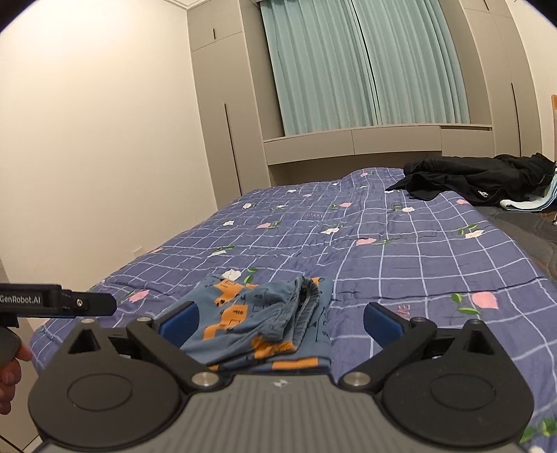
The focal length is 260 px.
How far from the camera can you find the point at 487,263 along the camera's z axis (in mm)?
324

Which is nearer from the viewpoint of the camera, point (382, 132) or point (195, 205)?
point (382, 132)

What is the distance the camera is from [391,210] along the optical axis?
0.68 m

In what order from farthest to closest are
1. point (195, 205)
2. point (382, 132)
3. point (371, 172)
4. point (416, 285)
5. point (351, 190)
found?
point (195, 205) > point (382, 132) > point (371, 172) > point (351, 190) > point (416, 285)

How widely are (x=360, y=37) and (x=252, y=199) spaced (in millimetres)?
1900

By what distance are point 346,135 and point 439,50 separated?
135.4 cm

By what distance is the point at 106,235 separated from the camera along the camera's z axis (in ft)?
4.05

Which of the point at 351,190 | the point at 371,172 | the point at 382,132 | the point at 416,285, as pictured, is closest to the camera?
the point at 416,285

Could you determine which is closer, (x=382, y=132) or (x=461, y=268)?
(x=461, y=268)

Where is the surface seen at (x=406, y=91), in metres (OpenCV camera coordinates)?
(1.083, -1.313, 1.777)

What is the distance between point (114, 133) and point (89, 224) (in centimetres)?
58.2

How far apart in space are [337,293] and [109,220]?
56.24 inches

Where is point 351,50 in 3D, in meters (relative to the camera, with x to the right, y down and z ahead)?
(0.625, -1.720, 1.782)

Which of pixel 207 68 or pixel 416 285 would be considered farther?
pixel 207 68

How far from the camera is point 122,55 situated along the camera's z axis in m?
1.15

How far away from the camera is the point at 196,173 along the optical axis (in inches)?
78.78

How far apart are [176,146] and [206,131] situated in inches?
14.88

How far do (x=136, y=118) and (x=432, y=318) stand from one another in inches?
72.86

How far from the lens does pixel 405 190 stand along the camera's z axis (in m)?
0.87

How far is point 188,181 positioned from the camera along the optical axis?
75.32 inches

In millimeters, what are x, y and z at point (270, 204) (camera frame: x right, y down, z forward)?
(-47, -156, 1059)

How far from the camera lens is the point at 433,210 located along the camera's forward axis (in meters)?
0.63

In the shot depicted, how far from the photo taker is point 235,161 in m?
2.06
